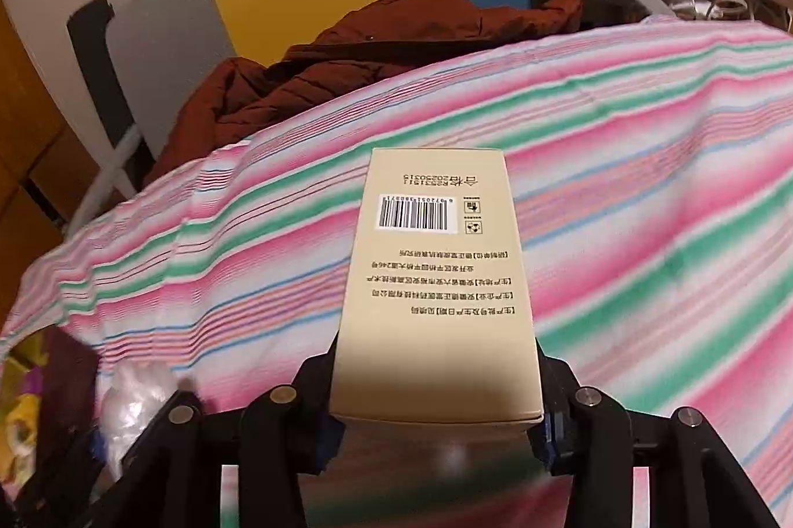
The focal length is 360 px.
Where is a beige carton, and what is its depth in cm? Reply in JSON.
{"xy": [436, 291], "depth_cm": 9.5}
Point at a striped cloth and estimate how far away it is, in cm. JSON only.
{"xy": [698, 233], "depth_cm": 15.0}
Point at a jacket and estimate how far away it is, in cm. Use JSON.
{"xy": [349, 70], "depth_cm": 41.2}
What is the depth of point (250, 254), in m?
0.212
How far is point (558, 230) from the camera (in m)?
0.176
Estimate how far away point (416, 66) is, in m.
0.402
